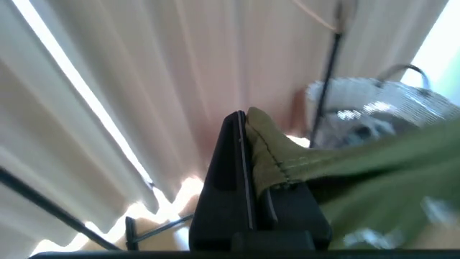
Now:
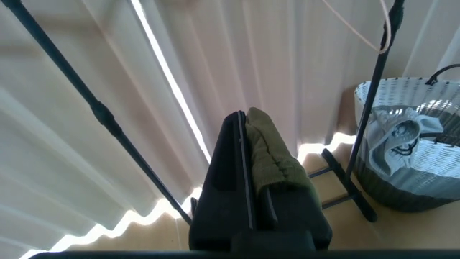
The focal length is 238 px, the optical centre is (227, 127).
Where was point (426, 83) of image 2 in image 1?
[376, 86]
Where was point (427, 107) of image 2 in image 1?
[378, 111]
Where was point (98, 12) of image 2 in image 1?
out of view
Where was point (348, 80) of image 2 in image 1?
[299, 80]
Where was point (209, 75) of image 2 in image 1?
[129, 67]
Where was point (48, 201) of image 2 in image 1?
out of view
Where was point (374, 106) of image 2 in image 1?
[325, 109]
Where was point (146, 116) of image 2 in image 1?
[45, 120]
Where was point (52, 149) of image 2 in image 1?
out of view
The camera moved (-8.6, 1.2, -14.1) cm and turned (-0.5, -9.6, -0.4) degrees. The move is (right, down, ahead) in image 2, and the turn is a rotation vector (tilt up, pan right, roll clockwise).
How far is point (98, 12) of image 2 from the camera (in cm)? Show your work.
Match in image 1: out of view, so can't triangulate
Estimated depth ≈ 55.8 cm
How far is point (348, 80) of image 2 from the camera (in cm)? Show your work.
Match in image 1: (299, 80)
Lens distortion: small
Corrected for the turn = (299, 80) rotated by (0.5, 9.6, 0.4) degrees = (346, 75)
Shift in y = 75 − 80 = -5 px, too small to triangulate
Estimated depth ≈ 95.8 cm
